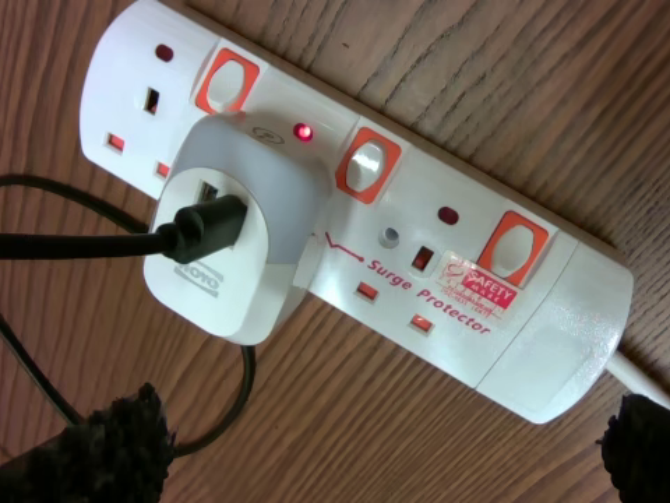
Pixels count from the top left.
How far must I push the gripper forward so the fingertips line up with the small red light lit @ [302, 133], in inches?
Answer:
roughly 3.1 in
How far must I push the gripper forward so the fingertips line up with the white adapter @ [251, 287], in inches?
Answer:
roughly 1.6 in
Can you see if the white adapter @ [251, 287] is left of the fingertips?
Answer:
yes
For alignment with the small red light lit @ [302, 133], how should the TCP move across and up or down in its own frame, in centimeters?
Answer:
left by 3.2 cm, then up by 4.4 cm
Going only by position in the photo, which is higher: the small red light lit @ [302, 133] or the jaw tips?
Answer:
the small red light lit @ [302, 133]
